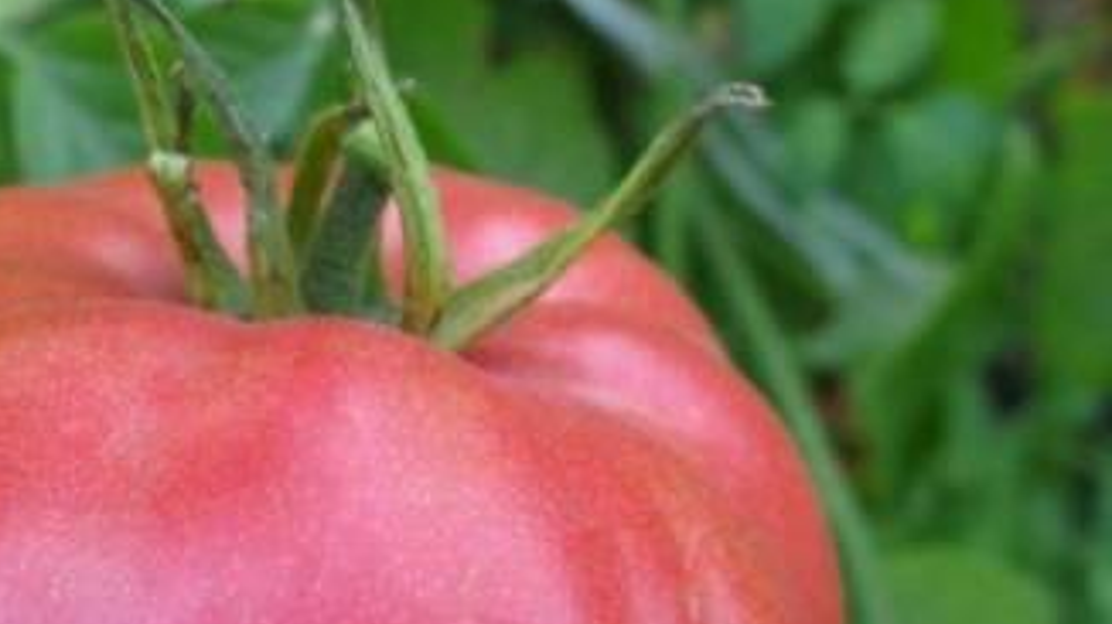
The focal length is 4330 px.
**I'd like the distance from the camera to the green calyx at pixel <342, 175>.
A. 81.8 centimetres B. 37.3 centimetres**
B. 37.3 centimetres

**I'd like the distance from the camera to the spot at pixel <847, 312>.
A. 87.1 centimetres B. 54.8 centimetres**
B. 54.8 centimetres

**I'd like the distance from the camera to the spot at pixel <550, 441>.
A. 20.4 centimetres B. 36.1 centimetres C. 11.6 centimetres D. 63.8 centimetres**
B. 36.1 centimetres

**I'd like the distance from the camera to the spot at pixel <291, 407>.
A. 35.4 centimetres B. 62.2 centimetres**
A. 35.4 centimetres

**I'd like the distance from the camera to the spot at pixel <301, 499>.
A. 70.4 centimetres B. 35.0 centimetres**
B. 35.0 centimetres

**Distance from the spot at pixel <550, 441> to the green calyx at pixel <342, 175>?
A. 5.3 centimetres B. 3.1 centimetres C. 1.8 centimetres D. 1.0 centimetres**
B. 3.1 centimetres

